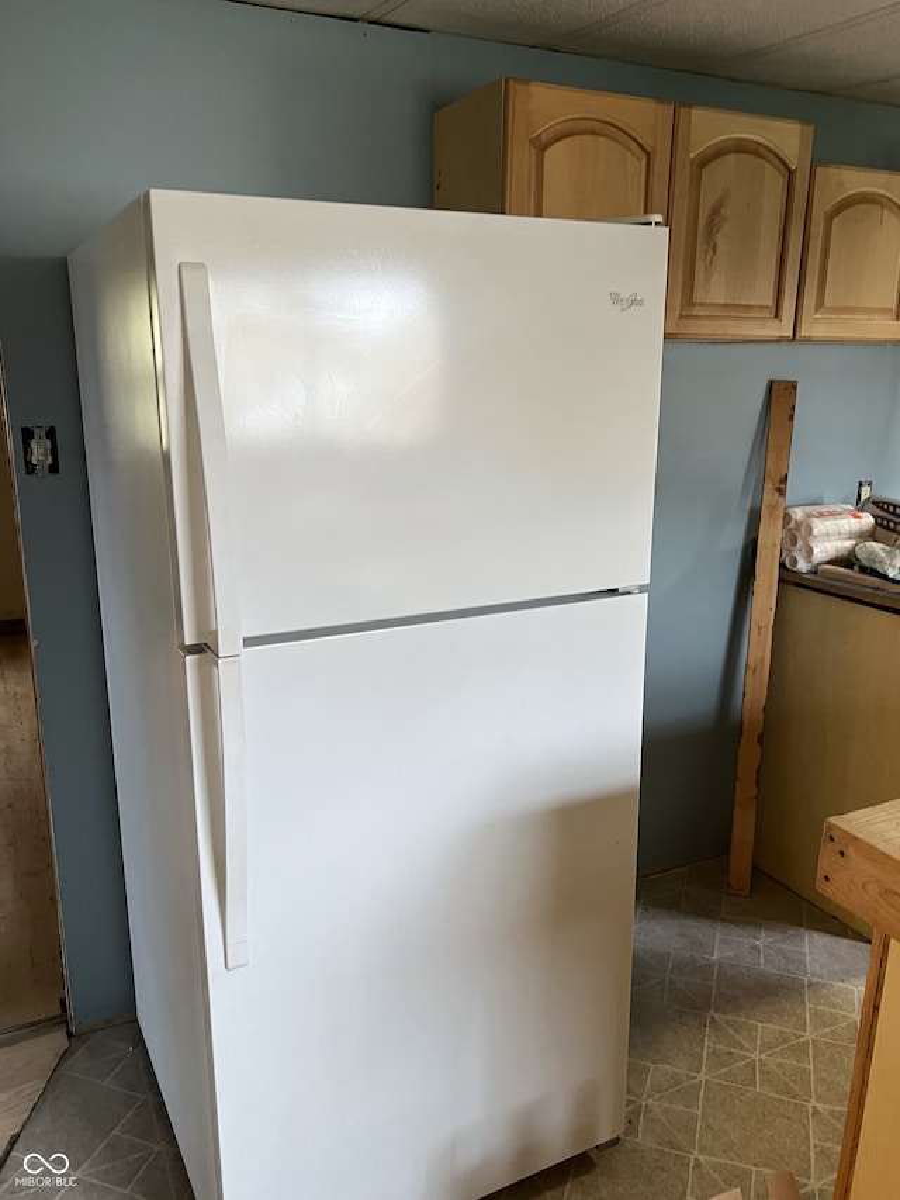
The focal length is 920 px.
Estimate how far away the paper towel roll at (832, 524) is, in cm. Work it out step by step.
Edges: (800, 526), (874, 525)
True size ≈ 21.4 cm
Size in the image = √((874 - 800)² + (526 - 525)²) = 74 px
Depth = focal length × true size / size in the image = 920 × 21.4 / 74 = 266.1 cm
